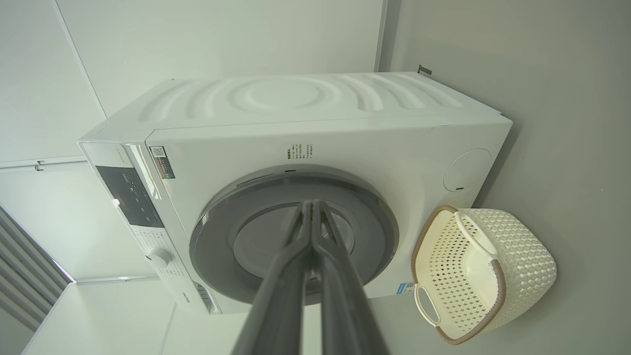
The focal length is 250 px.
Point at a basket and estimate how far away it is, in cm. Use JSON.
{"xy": [483, 277], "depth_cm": 59.5}
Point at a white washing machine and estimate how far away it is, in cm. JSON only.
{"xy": [220, 149], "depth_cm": 41.2}
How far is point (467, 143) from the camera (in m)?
0.47
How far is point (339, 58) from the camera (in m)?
0.96
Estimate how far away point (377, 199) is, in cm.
47.5
